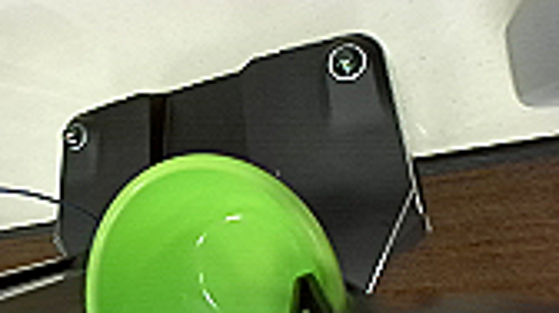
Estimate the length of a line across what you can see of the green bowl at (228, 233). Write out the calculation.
Real size ≈ 11.0 cm
Edge pixels: (94, 233), (324, 233)
Apparent size = 324 − 94 = 230 px
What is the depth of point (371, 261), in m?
0.378
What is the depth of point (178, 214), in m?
0.159
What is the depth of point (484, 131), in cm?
60.0
